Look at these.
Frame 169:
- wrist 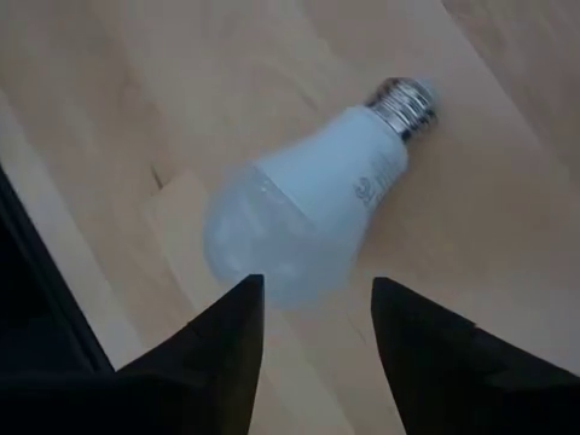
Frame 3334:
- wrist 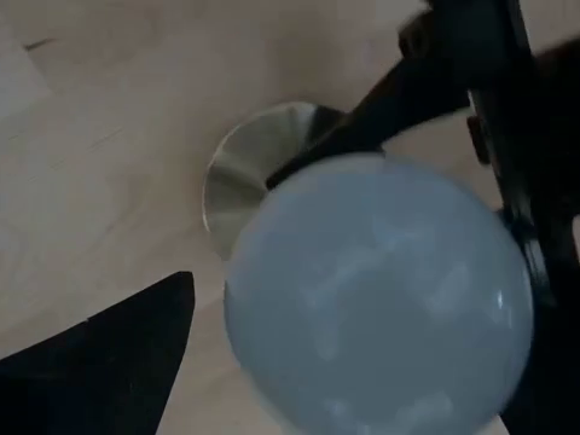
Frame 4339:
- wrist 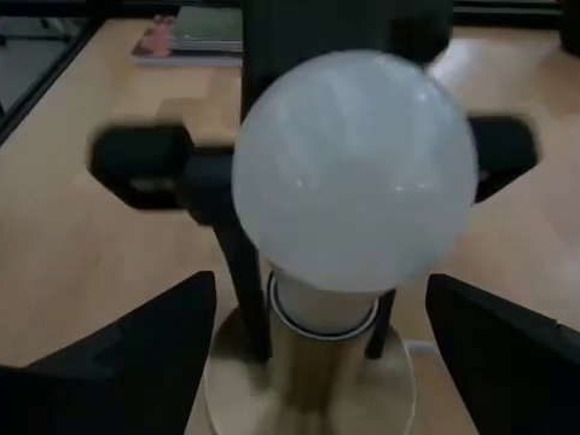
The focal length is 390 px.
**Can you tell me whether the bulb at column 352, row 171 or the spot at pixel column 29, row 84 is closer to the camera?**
bulb at column 352, row 171

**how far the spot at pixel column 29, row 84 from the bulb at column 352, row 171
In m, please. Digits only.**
0.442

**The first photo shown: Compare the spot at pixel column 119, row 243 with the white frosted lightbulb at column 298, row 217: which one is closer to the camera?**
white frosted lightbulb at column 298, row 217

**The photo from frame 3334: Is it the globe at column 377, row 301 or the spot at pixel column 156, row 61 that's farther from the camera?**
spot at pixel column 156, row 61

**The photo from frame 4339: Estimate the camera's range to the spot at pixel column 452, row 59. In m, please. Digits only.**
0.484

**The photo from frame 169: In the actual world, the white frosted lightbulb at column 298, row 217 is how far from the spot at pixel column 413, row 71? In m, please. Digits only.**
0.077

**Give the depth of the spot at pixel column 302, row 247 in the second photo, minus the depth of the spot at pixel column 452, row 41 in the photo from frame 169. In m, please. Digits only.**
-0.073

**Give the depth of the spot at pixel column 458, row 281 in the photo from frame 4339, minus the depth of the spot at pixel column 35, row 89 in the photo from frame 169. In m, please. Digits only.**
-0.124

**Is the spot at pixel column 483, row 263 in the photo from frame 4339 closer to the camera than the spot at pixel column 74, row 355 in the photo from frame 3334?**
nope

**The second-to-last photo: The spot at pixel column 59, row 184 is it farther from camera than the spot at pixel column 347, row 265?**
yep

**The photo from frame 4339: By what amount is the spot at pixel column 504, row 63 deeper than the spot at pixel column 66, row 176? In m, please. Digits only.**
0.188

